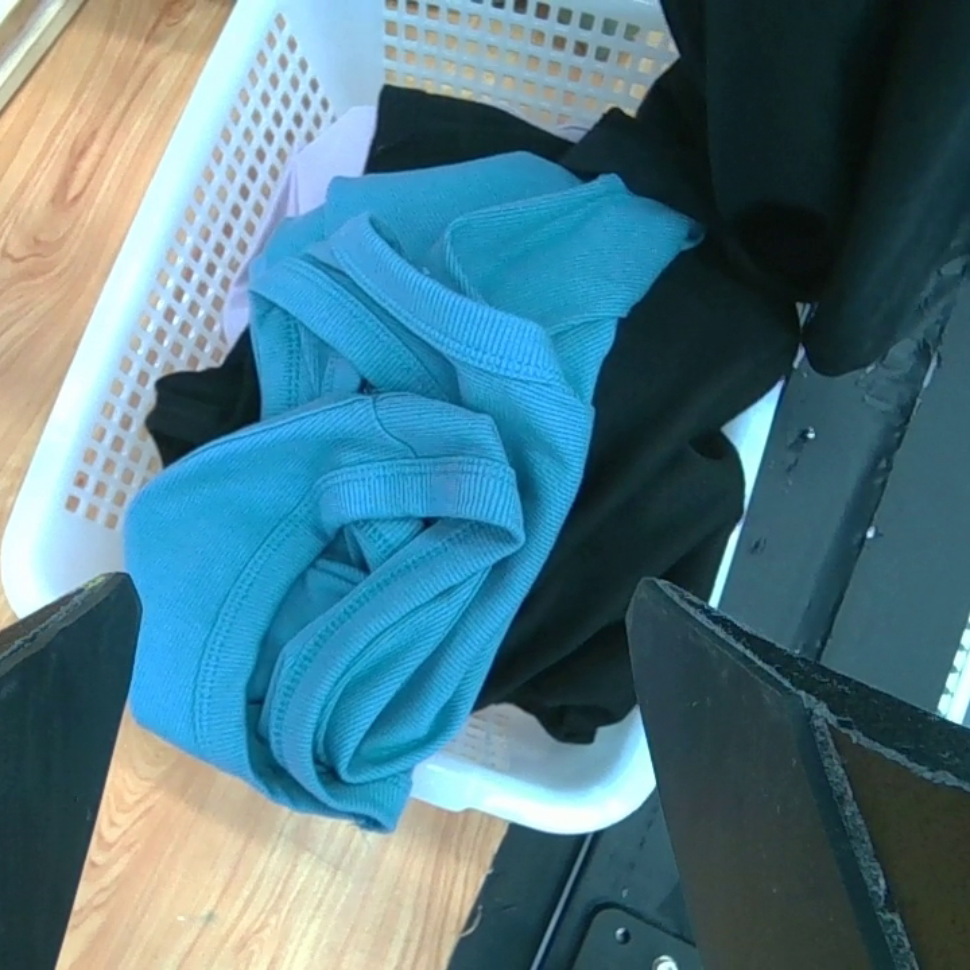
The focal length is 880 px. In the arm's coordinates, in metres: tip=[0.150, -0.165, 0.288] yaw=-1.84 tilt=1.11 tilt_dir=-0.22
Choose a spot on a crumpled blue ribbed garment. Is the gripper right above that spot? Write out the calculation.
Crumpled blue ribbed garment: at (384, 507)
Spot straight below the gripper: (423, 651)
Offset right in the picture: about -0.013 m
Offset up in the picture: about 0.047 m
Picture right, in the arm's axes = (cos(yaw), sin(yaw)) = (cos(-1.84), sin(-1.84)) = (-0.266, -0.964)
Picture up, in the arm's axes = (-sin(yaw), cos(yaw)) = (0.964, -0.266)
Move = offset right * picture right + offset up * picture up = -0.013 * (-0.266, -0.964) + 0.047 * (0.964, -0.266) = (0.049, 0.000) m
Target = tip + move = (0.150, -0.165) + (0.049, 0.000) = (0.199, -0.165) m
Distance to move = sqrt(0.049^2 + 0.000^2) = 0.049 m
Lined up (within 0.02 m)? 0.049 >= 0.02, so no
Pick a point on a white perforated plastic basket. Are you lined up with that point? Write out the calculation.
White perforated plastic basket: at (179, 305)
Spot straight below the gripper: (423, 651)
Offset right in the picture: about -0.112 m
Offset up in the picture: about 0.156 m
Picture right, in the arm's axes = (cos(yaw), sin(yaw)) = (cos(-1.84), sin(-1.84)) = (-0.266, -0.964)
Picture up, in the arm's axes = (-sin(yaw), cos(yaw)) = (0.964, -0.266)
Move = offset right * picture right + offset up * picture up = -0.112 * (-0.266, -0.964) + 0.156 * (0.964, -0.266) = (0.180, 0.066) m
Target = tip + move = (0.150, -0.165) + (0.180, 0.066) = (0.330, -0.099) m
Distance to move = sqrt(0.180^2 + 0.066^2) = 0.192 m
Lined up (within 0.02 m)? 0.192 >= 0.02, so no
